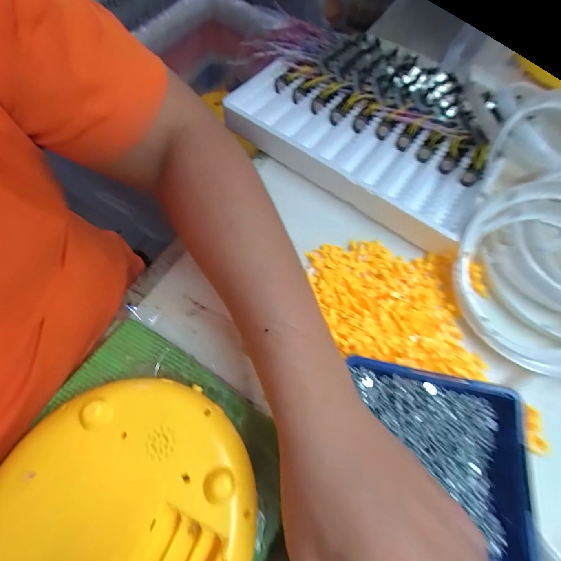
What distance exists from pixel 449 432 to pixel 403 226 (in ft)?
0.710

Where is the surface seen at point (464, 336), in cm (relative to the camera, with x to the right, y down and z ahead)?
(19.5, 6.0, 30.4)

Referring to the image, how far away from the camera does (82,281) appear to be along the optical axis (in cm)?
25.7

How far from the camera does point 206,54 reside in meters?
0.844

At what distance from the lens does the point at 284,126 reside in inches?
17.10

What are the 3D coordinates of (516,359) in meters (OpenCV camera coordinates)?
(0.237, 0.079, 0.288)

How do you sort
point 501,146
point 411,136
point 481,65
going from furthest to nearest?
point 481,65 → point 411,136 → point 501,146

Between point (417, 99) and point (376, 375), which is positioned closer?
point (376, 375)

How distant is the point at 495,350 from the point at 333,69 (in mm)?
427

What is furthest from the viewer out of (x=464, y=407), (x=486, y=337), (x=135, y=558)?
(x=486, y=337)

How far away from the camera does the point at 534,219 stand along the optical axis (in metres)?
0.328

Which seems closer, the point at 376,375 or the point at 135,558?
the point at 135,558

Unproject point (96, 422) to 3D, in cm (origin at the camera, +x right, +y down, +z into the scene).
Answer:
(-13.2, 10.2, 20.6)

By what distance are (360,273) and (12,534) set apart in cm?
34.1

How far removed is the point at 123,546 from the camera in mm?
180

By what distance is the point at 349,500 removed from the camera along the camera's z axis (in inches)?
5.63

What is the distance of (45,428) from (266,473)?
6.52 inches

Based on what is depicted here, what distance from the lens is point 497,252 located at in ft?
1.111

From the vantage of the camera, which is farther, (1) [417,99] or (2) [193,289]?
(1) [417,99]

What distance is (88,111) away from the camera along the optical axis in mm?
164

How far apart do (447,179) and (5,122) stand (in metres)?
0.441

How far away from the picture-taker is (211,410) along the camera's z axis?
223mm

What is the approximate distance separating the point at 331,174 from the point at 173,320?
0.815 feet
